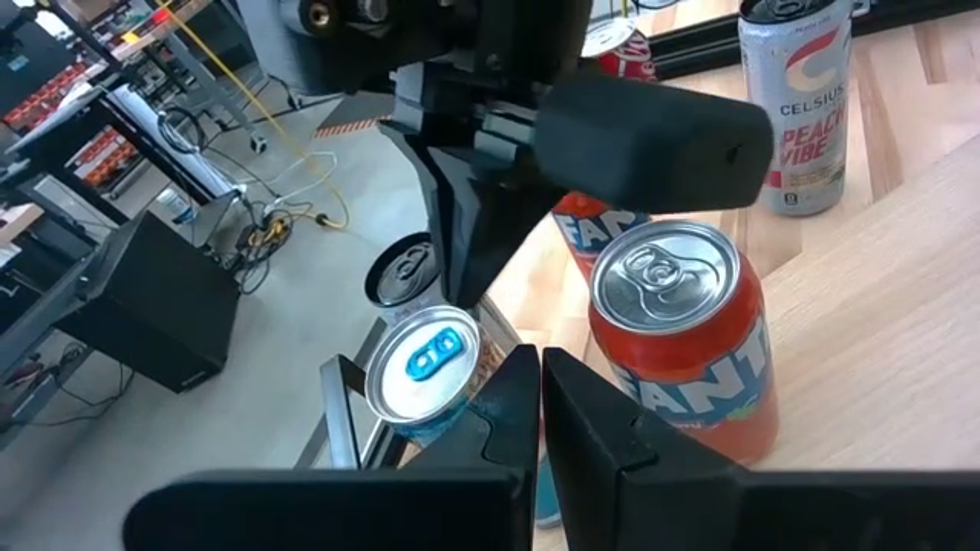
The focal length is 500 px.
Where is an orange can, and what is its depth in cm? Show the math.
Location: (679, 305)
Endpoints: (607, 356), (766, 334)
Size in the image = sqrt((766 - 607)^2 + (356 - 334)^2) = 161 px
Real size ≈ 5.7 cm
Depth = focal length * real size / size in the image = 500 * 5.7 / 161 = 17.7 cm
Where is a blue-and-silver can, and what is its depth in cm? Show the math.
Location: (437, 358)
Endpoints: (387, 419), (469, 317)
Size in the image = sqrt((469 - 387)^2 + (419 - 317)^2) = 131 px
Real size ≈ 4.9 cm
Depth = focal length * real size / size in the image = 500 * 4.9 / 131 = 18.7 cm
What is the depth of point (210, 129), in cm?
389.4
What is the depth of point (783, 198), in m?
0.358
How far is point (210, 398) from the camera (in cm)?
204.8
